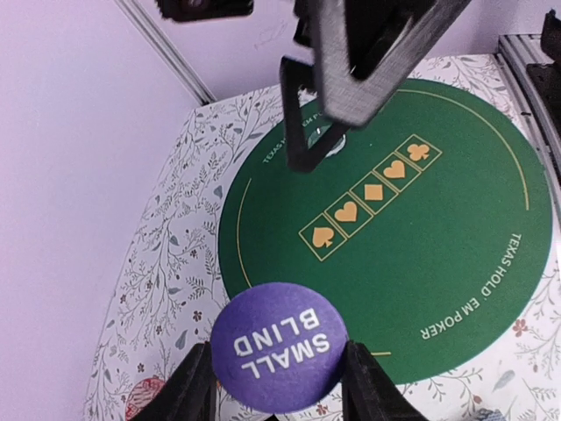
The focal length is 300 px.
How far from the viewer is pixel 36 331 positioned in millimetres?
356

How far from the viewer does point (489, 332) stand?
236 mm

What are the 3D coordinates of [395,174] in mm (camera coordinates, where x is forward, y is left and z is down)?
(382, -159, -43)

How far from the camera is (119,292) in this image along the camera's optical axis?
0.504m

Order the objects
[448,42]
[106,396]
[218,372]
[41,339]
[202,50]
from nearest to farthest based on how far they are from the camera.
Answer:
1. [218,372]
2. [41,339]
3. [106,396]
4. [448,42]
5. [202,50]

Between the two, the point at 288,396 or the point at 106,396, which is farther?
the point at 106,396

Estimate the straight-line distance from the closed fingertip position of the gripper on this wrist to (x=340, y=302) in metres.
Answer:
0.254

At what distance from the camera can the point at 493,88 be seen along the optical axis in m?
0.377

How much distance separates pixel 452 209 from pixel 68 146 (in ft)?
2.006

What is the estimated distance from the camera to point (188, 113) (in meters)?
0.731

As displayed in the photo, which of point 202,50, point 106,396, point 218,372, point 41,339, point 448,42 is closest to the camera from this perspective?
point 218,372

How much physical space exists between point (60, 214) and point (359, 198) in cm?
49.0

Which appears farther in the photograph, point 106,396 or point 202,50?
point 202,50

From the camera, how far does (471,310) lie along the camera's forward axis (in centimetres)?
25.7

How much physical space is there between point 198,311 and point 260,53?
0.550 m

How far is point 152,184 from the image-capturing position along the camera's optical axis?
0.622 metres

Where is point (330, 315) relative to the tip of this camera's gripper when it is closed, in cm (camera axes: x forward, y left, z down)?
(0.0, -1.7, -1.6)

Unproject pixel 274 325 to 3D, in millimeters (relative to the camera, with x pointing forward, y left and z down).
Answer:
(93, 1, 39)

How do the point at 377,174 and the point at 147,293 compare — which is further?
the point at 147,293

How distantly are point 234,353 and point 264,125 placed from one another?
51.2 centimetres

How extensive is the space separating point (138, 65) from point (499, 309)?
2.532 feet

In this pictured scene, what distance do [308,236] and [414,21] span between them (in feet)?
1.069

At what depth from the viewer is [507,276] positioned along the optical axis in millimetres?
254

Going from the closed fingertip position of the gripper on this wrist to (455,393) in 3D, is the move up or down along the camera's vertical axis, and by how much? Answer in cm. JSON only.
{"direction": "down", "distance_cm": 13.5}

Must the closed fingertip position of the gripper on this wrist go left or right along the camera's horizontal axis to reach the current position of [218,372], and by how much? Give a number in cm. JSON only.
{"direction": "left", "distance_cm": 1.7}

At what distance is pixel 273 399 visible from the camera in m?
0.087

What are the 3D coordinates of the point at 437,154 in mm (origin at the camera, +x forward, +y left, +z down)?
(367, -219, -71)
